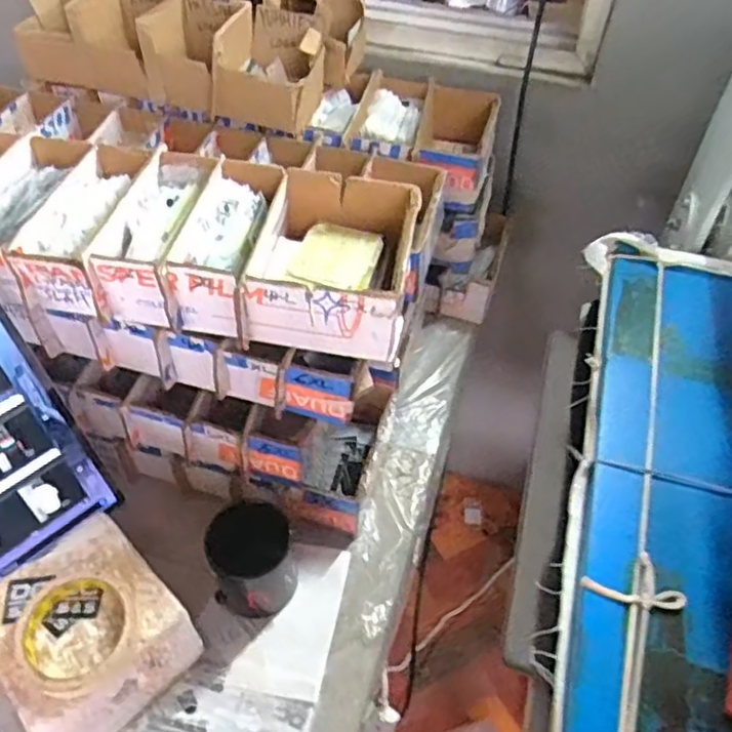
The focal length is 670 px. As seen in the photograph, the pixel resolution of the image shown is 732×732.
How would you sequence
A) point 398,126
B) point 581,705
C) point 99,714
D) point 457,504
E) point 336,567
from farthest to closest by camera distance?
point 457,504, point 398,126, point 336,567, point 99,714, point 581,705

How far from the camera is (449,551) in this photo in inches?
59.33

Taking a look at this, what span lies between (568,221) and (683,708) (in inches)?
33.15

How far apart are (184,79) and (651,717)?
0.792 meters

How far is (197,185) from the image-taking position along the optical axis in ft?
2.071

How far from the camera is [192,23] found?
2.766ft

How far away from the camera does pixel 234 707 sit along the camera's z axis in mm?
619

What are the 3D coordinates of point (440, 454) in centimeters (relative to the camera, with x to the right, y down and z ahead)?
(9.0, 10.7, 80.8)

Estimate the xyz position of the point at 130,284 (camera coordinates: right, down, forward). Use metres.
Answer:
(-0.195, -0.067, 0.552)

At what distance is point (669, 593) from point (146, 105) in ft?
2.626

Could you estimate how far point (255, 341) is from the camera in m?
0.583

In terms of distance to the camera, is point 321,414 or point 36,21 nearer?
point 321,414

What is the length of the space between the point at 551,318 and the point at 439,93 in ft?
1.630

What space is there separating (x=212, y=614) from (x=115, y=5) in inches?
29.71

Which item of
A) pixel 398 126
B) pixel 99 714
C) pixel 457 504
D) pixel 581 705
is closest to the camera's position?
pixel 581 705

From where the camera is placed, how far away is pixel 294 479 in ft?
2.162

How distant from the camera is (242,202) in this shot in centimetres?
61.6

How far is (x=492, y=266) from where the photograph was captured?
91.6 cm

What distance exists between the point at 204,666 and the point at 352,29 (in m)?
0.759

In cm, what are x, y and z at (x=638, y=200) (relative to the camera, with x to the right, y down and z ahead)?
(40.9, -24.9, 100.2)

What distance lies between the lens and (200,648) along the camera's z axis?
0.625 m

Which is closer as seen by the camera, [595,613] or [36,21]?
[595,613]

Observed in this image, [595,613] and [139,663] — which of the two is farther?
[139,663]
